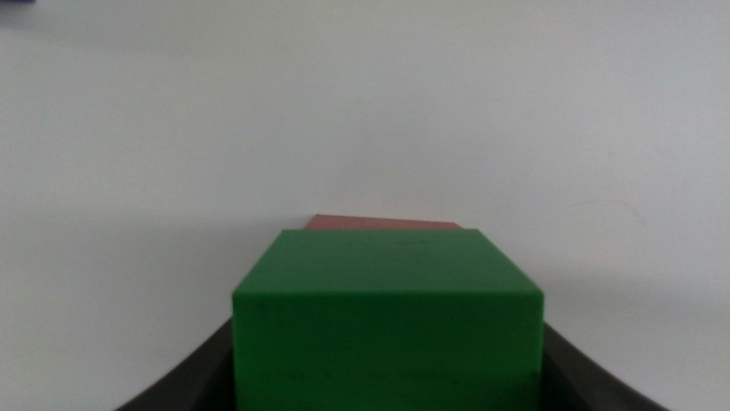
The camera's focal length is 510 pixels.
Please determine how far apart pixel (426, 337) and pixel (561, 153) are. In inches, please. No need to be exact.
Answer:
4 in.
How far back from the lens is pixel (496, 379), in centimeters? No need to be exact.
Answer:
9 cm.
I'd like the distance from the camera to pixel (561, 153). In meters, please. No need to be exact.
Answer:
0.17 m.
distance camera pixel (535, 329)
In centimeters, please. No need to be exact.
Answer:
9 cm.
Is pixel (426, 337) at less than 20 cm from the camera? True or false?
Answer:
True.
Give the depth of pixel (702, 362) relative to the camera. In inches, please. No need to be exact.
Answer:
7 in.
